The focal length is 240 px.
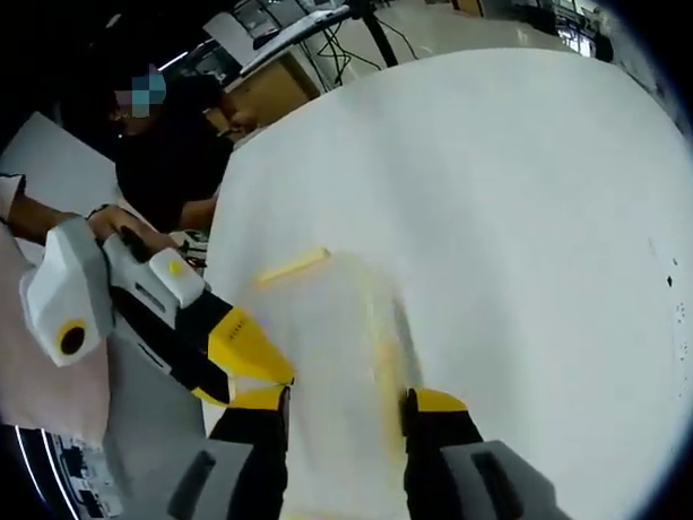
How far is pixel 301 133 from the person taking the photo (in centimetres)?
34.4

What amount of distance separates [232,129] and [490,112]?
1.014m

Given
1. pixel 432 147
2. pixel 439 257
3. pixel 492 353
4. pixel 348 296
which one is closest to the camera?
pixel 492 353

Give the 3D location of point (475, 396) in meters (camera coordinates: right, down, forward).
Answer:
(0.092, 0.095, 0.130)

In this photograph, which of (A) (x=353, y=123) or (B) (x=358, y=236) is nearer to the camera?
(B) (x=358, y=236)

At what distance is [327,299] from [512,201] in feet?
0.626

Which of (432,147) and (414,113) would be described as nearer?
(432,147)

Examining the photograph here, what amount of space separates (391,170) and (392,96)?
0.536 ft

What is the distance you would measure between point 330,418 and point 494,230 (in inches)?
8.19

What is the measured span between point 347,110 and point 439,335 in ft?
1.112

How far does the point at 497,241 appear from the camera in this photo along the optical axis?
0.538 ft

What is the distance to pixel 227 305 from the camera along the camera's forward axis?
0.110m

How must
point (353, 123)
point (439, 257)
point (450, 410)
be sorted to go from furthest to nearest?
point (353, 123), point (439, 257), point (450, 410)

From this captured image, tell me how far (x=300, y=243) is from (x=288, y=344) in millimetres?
104

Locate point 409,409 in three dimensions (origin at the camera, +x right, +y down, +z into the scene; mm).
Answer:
(27, 64, 85)

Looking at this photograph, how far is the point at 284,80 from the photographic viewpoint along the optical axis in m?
1.323

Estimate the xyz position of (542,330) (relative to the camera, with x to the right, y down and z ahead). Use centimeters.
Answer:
(14.4, 4.9, 12.5)

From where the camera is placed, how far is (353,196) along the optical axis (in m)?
0.243

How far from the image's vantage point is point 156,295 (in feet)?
0.290

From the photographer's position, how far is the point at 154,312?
0.304ft

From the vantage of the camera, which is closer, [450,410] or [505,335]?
[450,410]

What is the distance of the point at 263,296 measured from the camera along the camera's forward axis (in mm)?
243

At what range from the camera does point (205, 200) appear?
2.071ft
